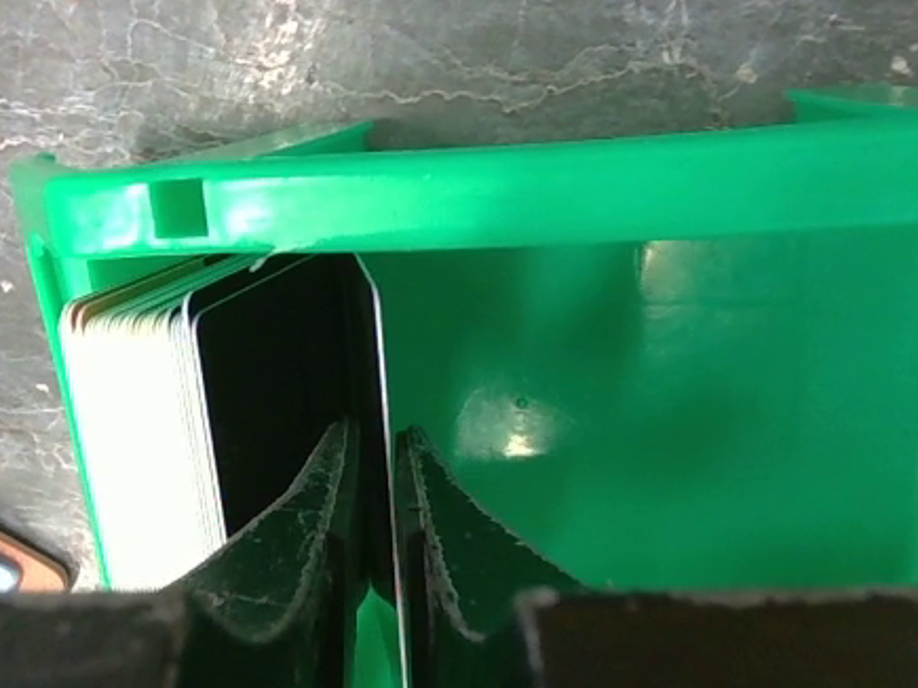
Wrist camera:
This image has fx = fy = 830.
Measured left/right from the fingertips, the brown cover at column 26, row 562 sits 94 mm to the left.
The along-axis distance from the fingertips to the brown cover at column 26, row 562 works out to 14 mm.
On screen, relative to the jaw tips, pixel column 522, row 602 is lower.
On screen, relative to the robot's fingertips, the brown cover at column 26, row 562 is lower.
